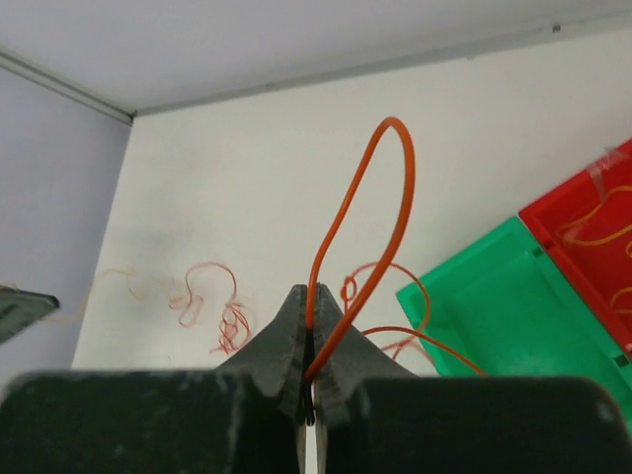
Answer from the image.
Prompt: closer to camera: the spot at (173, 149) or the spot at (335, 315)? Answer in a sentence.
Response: Pretty sure it's the spot at (335, 315).

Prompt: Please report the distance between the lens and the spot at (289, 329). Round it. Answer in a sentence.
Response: I'd estimate 10 cm.

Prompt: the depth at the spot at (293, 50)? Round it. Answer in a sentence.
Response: The camera is 58 cm from the spot at (293, 50).

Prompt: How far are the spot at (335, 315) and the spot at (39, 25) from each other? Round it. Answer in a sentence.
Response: I'd say 74 cm.

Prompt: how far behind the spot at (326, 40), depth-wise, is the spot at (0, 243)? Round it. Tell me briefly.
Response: Looks like 22 cm.

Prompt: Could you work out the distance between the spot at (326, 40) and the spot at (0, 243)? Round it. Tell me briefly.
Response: roughly 68 cm

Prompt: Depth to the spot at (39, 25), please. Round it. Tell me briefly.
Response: About 63 cm from the camera.

